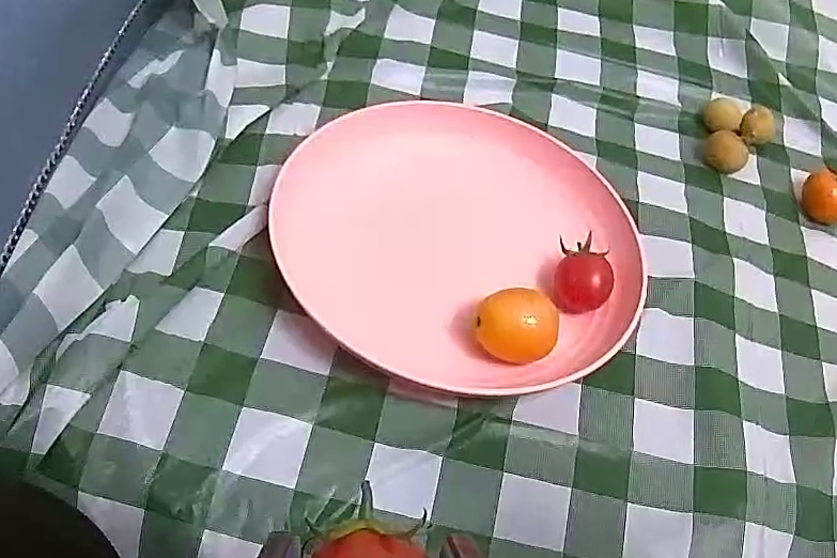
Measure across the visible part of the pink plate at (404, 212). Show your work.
True size ≈ 19.5 cm
Edge pixels: (268, 213), (645, 284)
Size in the image = √((645 - 268)² + (284 - 213)²) = 384 px
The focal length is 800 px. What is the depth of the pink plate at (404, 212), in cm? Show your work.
Distance = focal length × true size / size in the image = 800 × 19.5 / 384 = 40.6 cm
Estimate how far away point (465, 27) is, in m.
0.534
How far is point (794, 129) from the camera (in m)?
0.525
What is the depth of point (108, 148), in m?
0.395
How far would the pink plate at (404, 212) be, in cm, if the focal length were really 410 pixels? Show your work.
Distance = focal length × true size / size in the image = 410 × 19.5 / 384 = 20.8 cm
